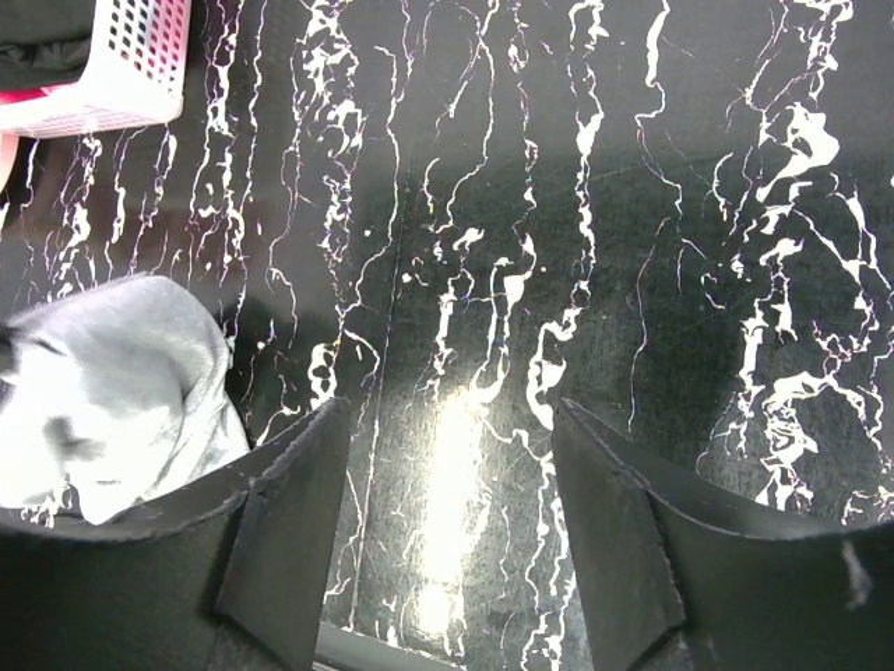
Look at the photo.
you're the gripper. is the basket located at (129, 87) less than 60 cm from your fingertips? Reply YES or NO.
YES.
